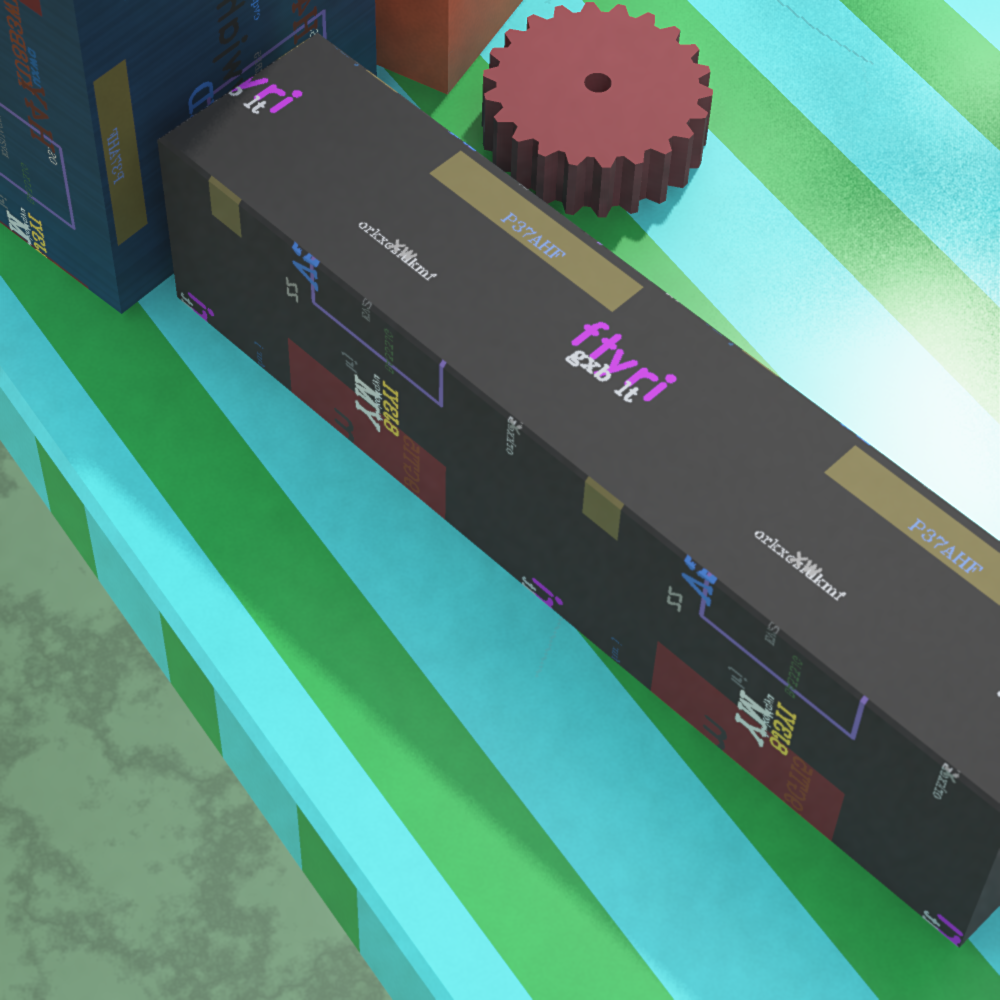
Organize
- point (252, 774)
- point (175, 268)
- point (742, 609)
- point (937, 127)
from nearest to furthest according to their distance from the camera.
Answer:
point (742, 609) < point (252, 774) < point (175, 268) < point (937, 127)

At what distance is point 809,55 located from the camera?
0.545 meters

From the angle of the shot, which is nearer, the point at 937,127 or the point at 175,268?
the point at 175,268

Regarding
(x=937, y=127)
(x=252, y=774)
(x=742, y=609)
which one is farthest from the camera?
(x=937, y=127)

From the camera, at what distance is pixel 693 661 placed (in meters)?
0.430

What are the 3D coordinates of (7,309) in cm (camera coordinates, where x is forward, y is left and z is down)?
(49.8, 9.8, -3.8)

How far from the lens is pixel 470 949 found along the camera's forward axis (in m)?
0.420

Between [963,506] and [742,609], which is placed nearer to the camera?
[742,609]

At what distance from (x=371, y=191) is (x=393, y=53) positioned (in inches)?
3.46

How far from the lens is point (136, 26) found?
1.466ft

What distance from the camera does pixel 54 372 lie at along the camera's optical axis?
48.9 cm

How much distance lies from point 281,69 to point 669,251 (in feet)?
0.297

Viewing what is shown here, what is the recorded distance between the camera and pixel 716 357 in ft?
1.429

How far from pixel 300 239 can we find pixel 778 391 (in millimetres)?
90

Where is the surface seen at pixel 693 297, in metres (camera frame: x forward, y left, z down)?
(0.504, -0.039, -0.041)

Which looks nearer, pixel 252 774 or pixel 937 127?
pixel 252 774

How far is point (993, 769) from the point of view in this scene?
1.277 feet

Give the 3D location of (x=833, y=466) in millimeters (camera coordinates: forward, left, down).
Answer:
(422, -56, -6)

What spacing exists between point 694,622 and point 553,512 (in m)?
0.033

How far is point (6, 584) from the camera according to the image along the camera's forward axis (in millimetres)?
1537

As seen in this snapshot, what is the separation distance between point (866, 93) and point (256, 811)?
97.6 centimetres

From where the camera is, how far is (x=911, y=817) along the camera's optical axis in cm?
40.7

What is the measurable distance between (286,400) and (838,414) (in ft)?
0.354
